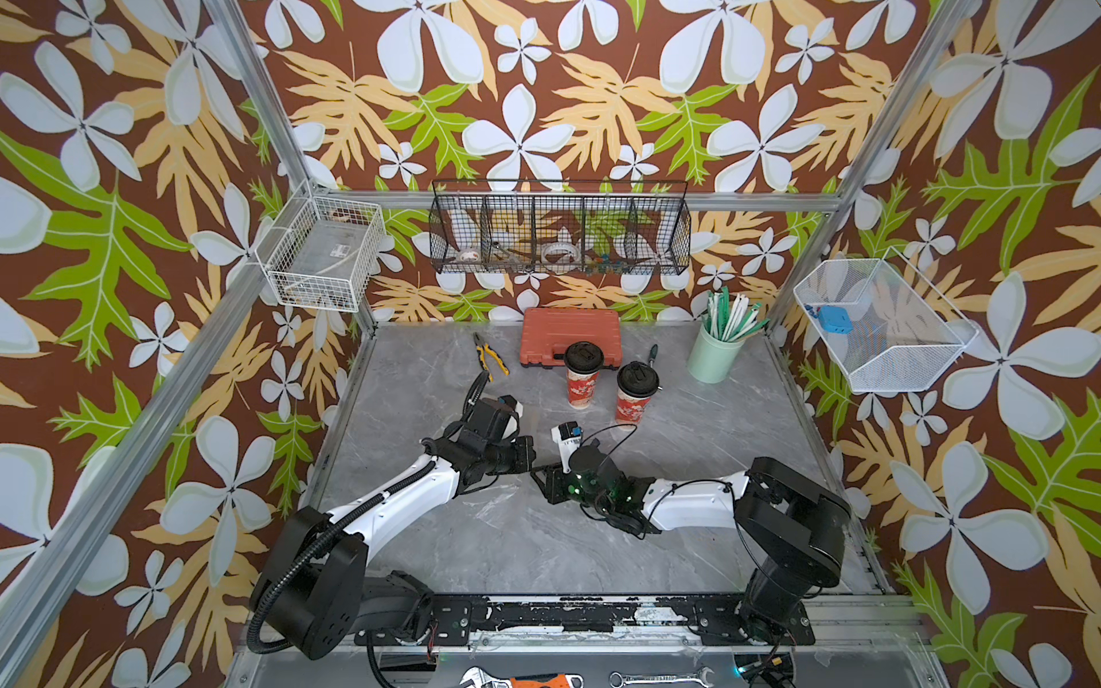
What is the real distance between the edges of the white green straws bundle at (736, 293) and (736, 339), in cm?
11.1
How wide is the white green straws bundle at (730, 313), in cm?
12.7
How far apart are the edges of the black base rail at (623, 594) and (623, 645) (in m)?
0.080
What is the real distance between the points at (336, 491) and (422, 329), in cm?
50.5
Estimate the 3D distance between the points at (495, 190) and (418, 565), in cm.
80.9
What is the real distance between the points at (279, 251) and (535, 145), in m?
0.545
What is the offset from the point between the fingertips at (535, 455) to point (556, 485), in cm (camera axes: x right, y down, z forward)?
4.2, 3.4, -10.1
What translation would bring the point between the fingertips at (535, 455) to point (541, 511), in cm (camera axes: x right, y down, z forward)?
1.3, 12.2, 2.1
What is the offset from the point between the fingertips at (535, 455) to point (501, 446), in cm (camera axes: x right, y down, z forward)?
-5.6, -4.1, -12.4
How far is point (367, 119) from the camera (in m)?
0.835
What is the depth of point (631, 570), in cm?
81.5
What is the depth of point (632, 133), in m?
0.852
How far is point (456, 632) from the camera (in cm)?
74.4
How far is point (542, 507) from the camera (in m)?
0.894
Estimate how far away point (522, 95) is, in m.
0.795
